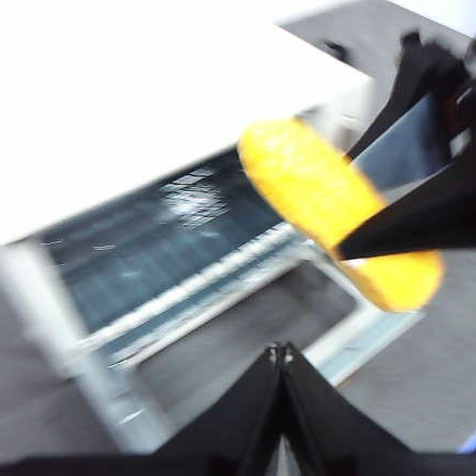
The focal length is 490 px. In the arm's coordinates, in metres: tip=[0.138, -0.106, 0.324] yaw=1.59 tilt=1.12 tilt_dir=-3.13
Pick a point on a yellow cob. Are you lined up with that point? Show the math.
Yellow cob: pixel (333, 209)
Where the gripper would land, going straight down: below the picture
Offset right in the picture ≈ 0.021 m
Offset up in the picture ≈ 0.089 m
Picture right, in the arm's axes = (cos(yaw), sin(yaw)) = (cos(1.59), sin(1.59)) = (-0.019, 1.000)
Picture up, in the arm's axes = (-sin(yaw), cos(yaw)) = (-1.000, -0.019)
Move = offset right × picture right + offset up × picture up = 0.021 × (-0.019, 1.000) + 0.089 × (-1.000, -0.019) = (-0.089, 0.019) m
New position = tip + move = (0.138, -0.106) + (-0.089, 0.019) = (0.049, -0.087) m
Distance to move = √((-0.089)² + 0.019²) = 0.091 m
Lined up (within 0.02 m)? 0.091 ≥ 0.02, so no
